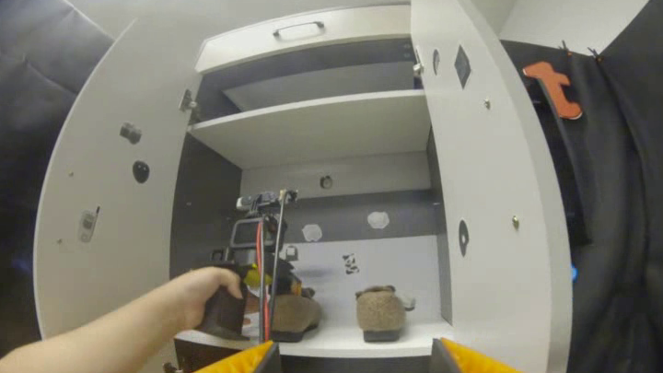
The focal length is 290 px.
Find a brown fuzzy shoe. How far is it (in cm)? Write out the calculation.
Position in the image: (379, 305)
Edges: (356, 315), (404, 312)
Apparent size = sqrt((404 - 356)**2 + (315 - 312)**2) = 48 px
Real size ~ 7.1 cm
Distance = focal length * real size / apparent size = 290 * 7.1 / 48 = 42.9 cm
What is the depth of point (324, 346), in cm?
39.6
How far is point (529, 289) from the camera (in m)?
0.144
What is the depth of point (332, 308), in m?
0.649
